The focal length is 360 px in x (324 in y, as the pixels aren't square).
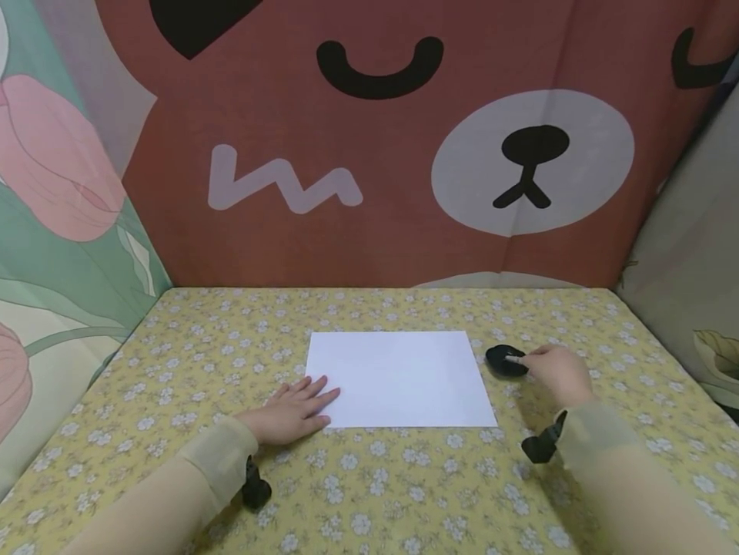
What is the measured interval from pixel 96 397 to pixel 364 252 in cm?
55.3

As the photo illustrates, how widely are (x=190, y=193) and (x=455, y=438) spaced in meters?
0.653

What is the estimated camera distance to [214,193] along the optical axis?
0.680m

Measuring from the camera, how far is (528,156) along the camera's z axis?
0.636 m

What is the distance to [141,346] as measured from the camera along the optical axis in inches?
26.84

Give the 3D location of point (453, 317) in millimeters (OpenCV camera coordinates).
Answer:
(169, 91, 743)

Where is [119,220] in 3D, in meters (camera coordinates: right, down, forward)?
(-0.471, -0.119, 0.670)

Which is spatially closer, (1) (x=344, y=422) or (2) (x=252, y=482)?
(2) (x=252, y=482)

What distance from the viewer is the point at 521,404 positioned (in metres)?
0.575

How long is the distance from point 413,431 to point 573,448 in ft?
0.693

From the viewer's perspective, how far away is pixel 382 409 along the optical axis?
0.565 meters

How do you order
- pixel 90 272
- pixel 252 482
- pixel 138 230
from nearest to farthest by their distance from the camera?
pixel 252 482 → pixel 90 272 → pixel 138 230

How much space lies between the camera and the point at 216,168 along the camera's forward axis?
0.654 m

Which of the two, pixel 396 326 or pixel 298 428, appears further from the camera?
pixel 396 326

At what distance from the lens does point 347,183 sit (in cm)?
66.7

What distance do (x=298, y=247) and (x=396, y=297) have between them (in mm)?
241

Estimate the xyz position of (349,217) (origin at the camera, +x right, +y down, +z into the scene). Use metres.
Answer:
(-0.041, -0.132, 0.721)

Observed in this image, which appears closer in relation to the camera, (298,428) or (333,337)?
(298,428)

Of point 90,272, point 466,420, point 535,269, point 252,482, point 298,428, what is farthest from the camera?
point 535,269

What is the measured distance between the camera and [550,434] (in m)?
0.431

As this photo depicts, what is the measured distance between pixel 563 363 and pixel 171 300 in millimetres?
767

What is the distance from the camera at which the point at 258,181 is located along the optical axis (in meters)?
0.670

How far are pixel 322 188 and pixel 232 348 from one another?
372mm
